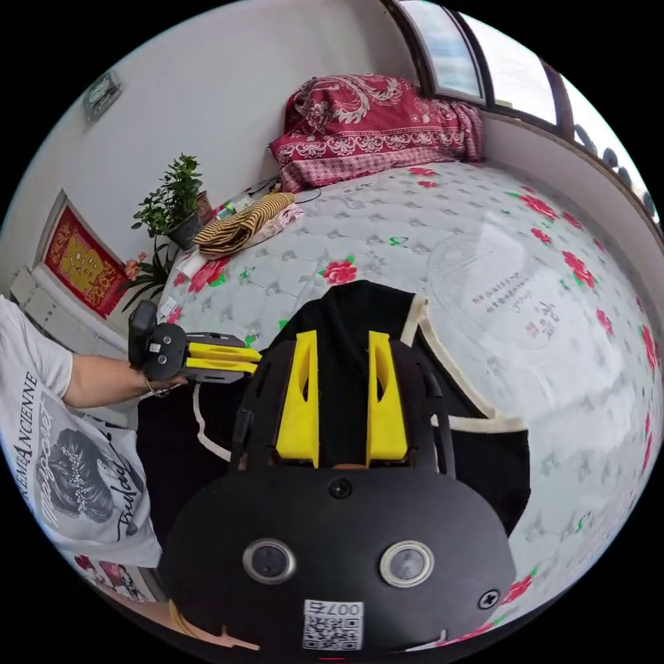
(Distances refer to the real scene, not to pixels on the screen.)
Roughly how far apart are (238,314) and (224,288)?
126mm

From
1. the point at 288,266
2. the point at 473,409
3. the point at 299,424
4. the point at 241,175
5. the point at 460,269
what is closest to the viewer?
the point at 299,424

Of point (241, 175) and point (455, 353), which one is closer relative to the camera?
point (455, 353)

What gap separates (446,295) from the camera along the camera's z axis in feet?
0.916

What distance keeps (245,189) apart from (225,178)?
14.0 cm

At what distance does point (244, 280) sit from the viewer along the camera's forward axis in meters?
0.432

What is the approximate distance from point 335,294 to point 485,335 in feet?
0.793

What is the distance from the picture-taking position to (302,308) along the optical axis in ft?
1.012

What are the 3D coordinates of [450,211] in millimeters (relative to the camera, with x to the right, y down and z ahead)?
(319, -335, 391)

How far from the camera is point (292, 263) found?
1.356ft

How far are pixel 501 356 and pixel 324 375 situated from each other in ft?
0.821

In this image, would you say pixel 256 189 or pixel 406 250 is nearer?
pixel 406 250

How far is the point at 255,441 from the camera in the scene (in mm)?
62

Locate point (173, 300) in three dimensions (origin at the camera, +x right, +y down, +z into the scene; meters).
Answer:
(-0.481, -0.120, 0.486)

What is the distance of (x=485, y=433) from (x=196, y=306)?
0.631 meters

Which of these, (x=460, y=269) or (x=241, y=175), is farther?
(x=241, y=175)

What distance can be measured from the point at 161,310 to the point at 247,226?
1.228 feet

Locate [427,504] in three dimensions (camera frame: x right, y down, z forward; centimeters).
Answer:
(2.7, 4.4, 3.8)

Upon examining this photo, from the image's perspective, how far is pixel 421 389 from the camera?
0.254 feet

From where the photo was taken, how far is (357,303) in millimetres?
293

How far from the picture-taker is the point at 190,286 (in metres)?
0.515

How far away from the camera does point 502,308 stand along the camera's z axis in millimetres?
241

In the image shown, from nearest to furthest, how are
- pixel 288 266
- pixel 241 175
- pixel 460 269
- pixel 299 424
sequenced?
pixel 299 424
pixel 460 269
pixel 288 266
pixel 241 175
